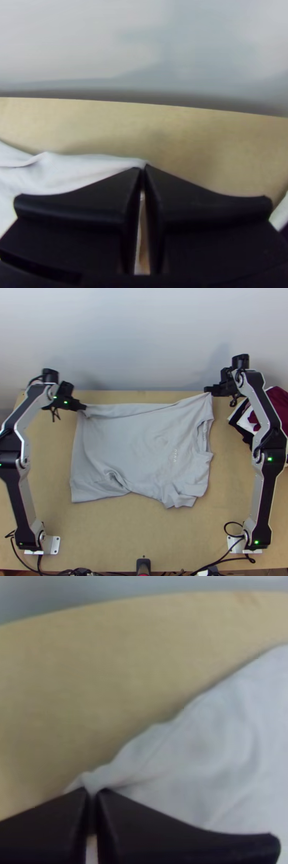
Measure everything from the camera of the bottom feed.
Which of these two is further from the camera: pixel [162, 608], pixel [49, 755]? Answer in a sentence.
Comparing how far pixel [162, 608] and pixel [49, 755] are from the camera, the farther is pixel [162, 608].
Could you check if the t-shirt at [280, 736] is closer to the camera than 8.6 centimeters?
No
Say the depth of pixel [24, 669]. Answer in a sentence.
The picture puts pixel [24, 669] at a depth of 16.1 centimeters.
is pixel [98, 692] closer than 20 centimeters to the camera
Yes
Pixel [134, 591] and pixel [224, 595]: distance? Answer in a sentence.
Pixel [224, 595] lies at a distance from pixel [134, 591] of about 10.1 centimeters.
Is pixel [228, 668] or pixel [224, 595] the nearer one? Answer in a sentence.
Looking at pixel [228, 668] and pixel [224, 595], the camera sits closer to pixel [228, 668].
